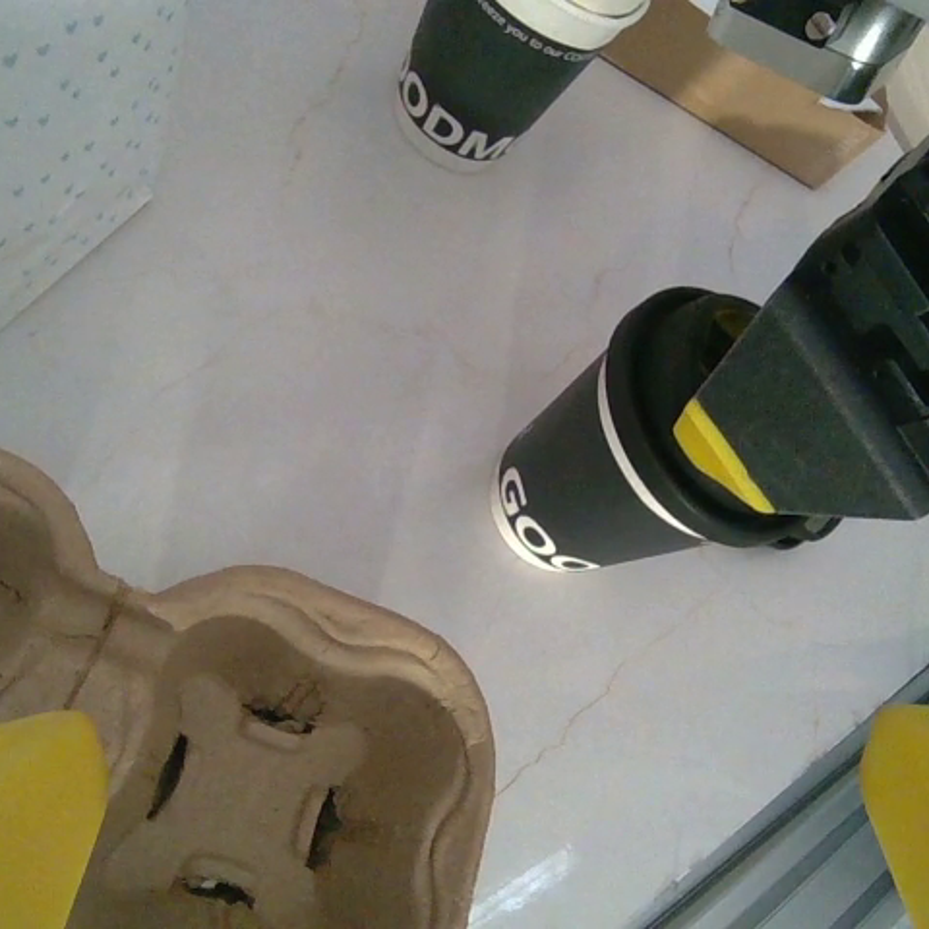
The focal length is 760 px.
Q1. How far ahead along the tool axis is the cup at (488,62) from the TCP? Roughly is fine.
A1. roughly 29 cm

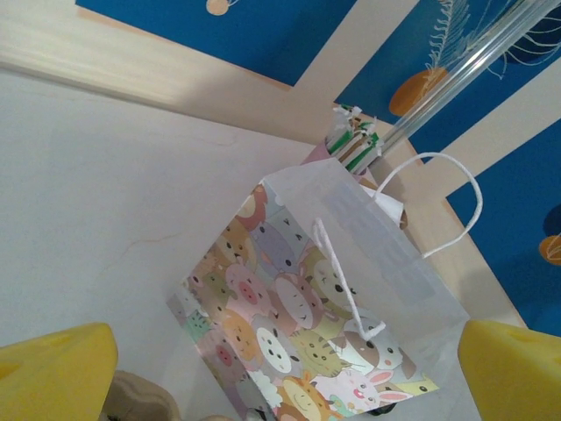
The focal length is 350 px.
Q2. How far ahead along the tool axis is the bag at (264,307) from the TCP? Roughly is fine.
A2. roughly 19 cm

